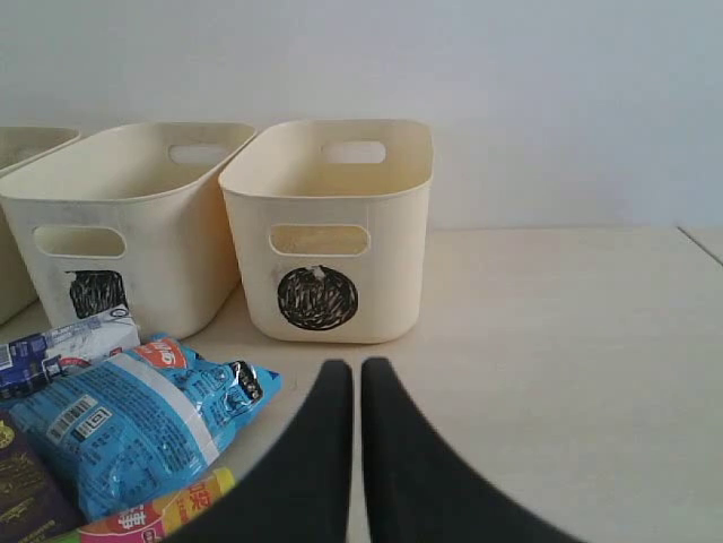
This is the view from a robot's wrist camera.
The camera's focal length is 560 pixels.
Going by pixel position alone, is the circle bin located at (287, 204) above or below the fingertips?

Above.

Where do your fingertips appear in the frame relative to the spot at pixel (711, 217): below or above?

Below.

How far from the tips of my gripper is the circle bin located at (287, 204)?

0.309 m.

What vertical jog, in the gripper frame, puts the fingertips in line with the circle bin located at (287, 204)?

Down 0.043 m.

